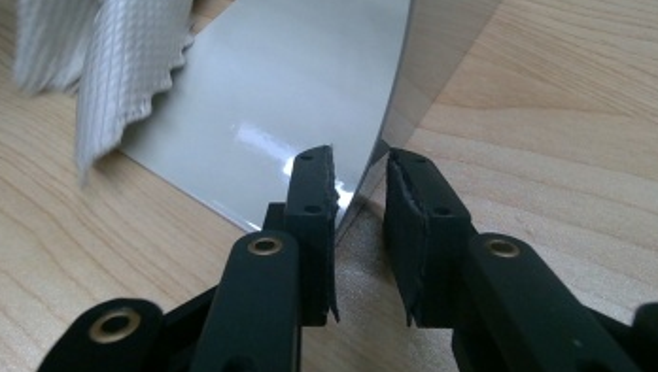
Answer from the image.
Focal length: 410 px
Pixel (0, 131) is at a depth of 13.0 cm.
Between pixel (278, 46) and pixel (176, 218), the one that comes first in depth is pixel (176, 218).
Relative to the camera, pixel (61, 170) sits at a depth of 12.3 cm.
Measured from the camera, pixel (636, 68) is 13.8 cm away.
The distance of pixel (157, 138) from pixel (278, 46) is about 5.3 cm.
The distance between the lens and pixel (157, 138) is 12.7 cm.
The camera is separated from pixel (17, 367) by 9.7 cm.
